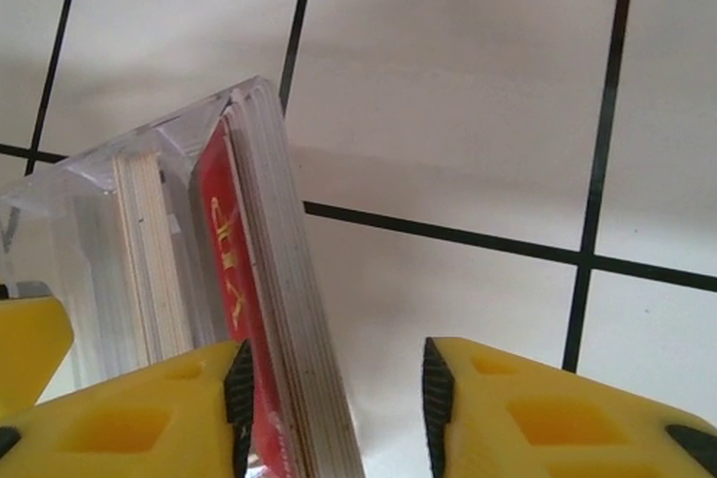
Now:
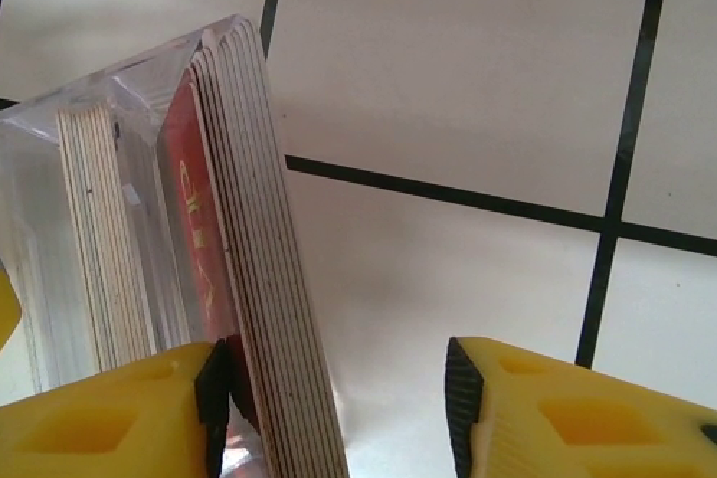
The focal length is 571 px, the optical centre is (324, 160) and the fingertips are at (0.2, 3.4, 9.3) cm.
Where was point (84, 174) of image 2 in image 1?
[136, 206]
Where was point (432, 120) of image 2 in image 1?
[430, 168]
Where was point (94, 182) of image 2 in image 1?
[144, 212]
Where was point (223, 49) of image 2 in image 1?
[249, 104]
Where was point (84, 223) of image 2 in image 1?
[136, 247]
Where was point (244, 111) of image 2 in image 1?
[266, 153]
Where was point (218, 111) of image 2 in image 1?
[246, 153]
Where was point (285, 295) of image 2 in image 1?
[303, 305]
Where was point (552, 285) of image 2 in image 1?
[537, 313]
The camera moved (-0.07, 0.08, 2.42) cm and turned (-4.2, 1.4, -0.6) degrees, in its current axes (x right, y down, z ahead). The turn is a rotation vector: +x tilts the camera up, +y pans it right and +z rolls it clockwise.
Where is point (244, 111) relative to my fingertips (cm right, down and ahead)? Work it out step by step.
In image 1: (266, 153)
Lens distortion: small
Without the rotation = (266, 153) rotated by (4.2, -1.4, 0.6) degrees = (252, 110)
Shift in x = 252 − 244 = 8 px, too small to triangulate
Depth ≈ 8.9 cm
Right of the camera = (x − centre x) × depth / focal length = (244 − 324) × 8.9 / 571 = -1.2 cm
Down from the camera = (y − centre y) × depth / focal length = (111 − 160) × 8.9 / 571 = -0.8 cm
Offset = (right, down, depth) − fingertips = (-1.2, -0.8, 8.9) − (0.2, 3.4, 9.3) = (-1.4, -4.2, -0.4) cm
Between the fingers? no
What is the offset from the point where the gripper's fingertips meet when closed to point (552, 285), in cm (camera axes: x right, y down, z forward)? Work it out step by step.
In image 1: (537, 313)
Lens distortion: small
Without the rotation = (537, 313) rotated by (4.2, -1.4, 0.6) degrees = (516, 270)
Shift in x = 516 − 552 = -36 px
Pixels from centre = 516 − 324 = 192 px
Depth = (focal length × move right − pixels from centre × move ahead) / shift = (571 × (-0.07) − 192 × 2.42) / (-36) = (-39.97 − 464.64) / (-36) = -504.61 / (-36) = 14.0 cm
Right of the camera = (x − centre x) × depth / focal length = (552 − 324) × 14.0 / 571 = 5.6 cm
Down from the camera = (y − centre y) × depth / focal length = (285 − 160) × 14.0 / 571 = 3.1 cm
Offset = (right, down, depth) − fingertips = (5.6, 3.1, 14.0) − (0.2, 3.4, 9.3) = (5.4, -0.3, 4.7) cm
Between the fingers? no
